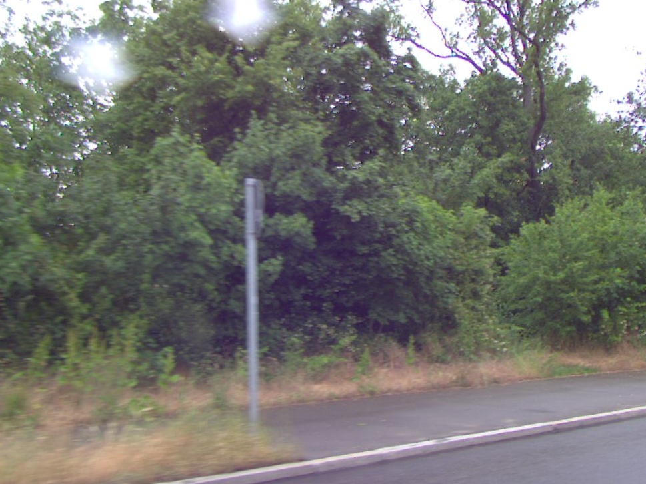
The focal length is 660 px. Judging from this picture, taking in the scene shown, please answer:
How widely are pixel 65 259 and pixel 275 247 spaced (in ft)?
13.8

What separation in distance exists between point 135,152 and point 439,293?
321 inches

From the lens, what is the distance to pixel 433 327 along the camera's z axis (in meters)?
16.5

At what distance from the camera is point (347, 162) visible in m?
13.7

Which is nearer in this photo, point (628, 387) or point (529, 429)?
point (529, 429)

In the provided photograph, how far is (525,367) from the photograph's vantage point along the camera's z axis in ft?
50.4

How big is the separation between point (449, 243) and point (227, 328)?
6.79 meters

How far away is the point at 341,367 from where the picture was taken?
14461mm

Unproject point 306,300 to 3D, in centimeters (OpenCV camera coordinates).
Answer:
(-38, 130, 1494)

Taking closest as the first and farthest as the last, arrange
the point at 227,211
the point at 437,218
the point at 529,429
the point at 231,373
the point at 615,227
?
the point at 529,429 → the point at 231,373 → the point at 227,211 → the point at 437,218 → the point at 615,227

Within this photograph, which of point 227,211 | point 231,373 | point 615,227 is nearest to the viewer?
point 231,373

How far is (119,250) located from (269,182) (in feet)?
10.9

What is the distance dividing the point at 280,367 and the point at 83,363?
3771 mm

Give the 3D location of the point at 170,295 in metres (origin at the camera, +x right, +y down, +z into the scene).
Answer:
(-2.82, 0.95, 11.96)

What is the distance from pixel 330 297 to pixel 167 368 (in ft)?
14.5

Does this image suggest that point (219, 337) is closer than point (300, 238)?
No

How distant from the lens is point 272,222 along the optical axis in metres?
12.9

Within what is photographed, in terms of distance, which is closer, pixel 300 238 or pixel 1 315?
pixel 1 315

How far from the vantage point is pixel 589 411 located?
9.46 metres

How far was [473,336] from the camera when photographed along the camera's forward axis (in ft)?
54.7

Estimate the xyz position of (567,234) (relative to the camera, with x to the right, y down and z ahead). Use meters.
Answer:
(7.01, -0.18, 19.35)

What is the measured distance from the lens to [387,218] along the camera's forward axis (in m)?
14.8

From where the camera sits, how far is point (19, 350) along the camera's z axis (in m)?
10.2
